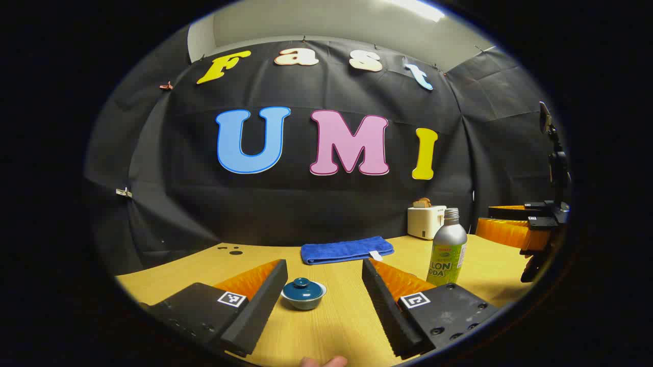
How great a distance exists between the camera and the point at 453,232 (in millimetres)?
184

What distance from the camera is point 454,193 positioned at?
0.796 meters

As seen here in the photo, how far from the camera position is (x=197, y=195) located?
58.3cm

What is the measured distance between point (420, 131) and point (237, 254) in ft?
3.686

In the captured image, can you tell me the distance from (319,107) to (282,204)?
0.537 meters

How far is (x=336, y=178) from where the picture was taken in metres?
0.728

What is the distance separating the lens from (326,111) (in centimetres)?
70.4

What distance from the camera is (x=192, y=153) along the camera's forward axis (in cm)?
55.9

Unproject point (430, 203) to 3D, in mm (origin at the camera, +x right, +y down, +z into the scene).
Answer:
(528, 97, 752)

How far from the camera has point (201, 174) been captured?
58.7 centimetres

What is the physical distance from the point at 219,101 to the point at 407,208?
1184 mm

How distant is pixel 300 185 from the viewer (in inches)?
27.52

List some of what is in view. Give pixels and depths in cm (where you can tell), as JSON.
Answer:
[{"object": "teacup", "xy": [303, 295], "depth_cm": 20.7}, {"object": "table", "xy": [336, 326]}]

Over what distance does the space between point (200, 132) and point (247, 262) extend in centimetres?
69.4

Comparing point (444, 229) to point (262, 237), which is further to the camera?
point (262, 237)

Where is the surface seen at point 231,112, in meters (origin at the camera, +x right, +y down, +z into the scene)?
(-0.470, -0.406, 0.603)

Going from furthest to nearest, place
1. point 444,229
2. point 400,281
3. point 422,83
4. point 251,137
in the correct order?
point 422,83
point 251,137
point 444,229
point 400,281

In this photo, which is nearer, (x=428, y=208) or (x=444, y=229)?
(x=444, y=229)
